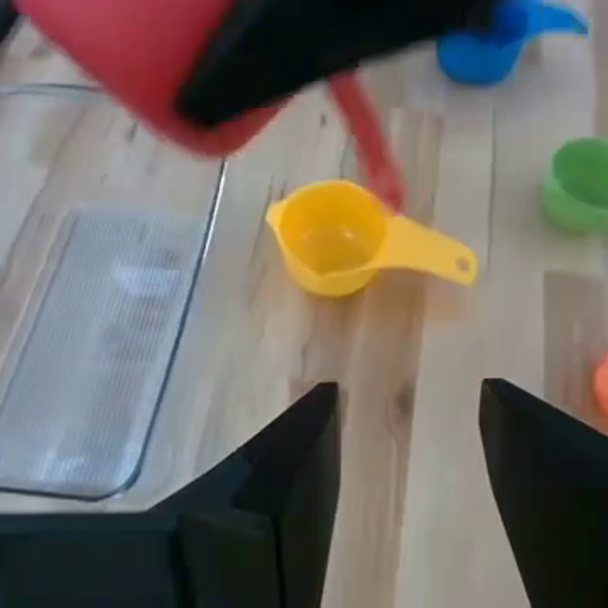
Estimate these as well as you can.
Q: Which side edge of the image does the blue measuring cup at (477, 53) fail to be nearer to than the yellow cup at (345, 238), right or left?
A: left
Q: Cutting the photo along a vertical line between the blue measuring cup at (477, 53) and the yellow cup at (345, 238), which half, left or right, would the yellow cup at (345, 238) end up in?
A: left
